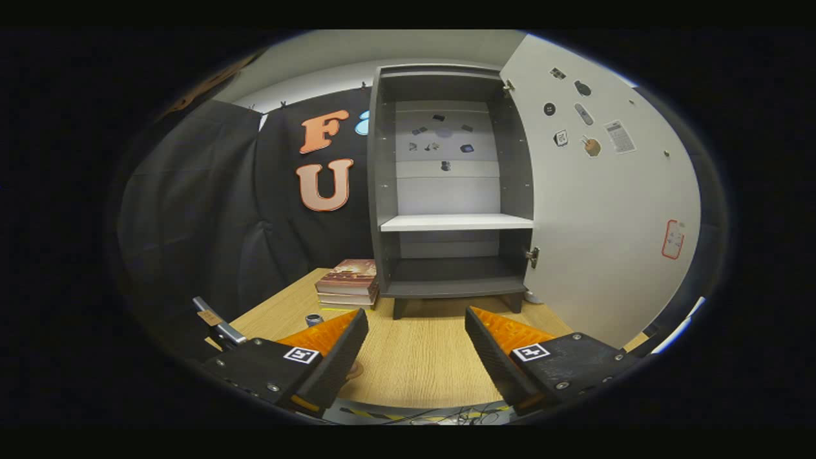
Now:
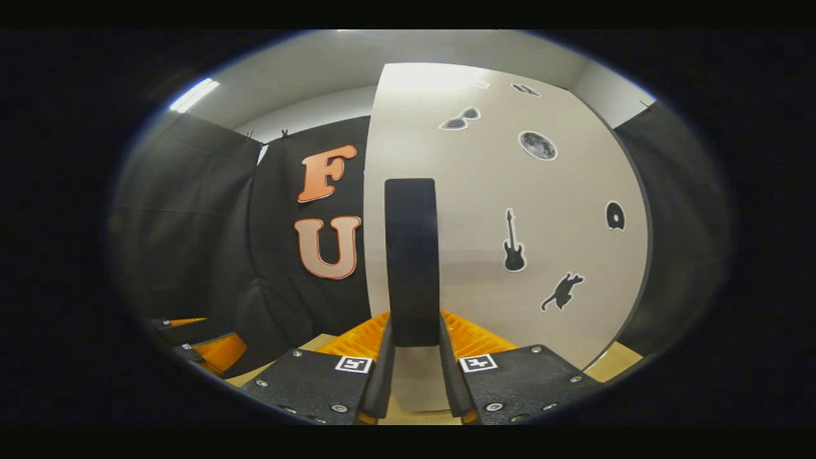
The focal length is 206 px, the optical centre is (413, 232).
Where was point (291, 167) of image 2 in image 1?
[291, 128]
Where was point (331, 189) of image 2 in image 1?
[328, 141]
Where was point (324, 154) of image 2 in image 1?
[321, 117]
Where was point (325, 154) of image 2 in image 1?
[322, 117]
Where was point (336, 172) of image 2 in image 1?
[332, 129]
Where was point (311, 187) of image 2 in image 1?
[311, 141]
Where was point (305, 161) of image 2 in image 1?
[304, 123]
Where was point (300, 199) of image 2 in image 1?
[301, 151]
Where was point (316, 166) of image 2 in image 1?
[315, 126]
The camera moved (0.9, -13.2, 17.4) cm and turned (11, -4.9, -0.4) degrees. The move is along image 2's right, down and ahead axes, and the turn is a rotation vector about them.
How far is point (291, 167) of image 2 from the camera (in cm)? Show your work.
Match in image 1: (291, 128)
Lens distortion: too large to triangulate
Depth ≈ 86.2 cm
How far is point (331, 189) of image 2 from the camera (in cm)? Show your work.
Match in image 1: (328, 141)
Lens distortion: too large to triangulate
Depth ≈ 80.9 cm
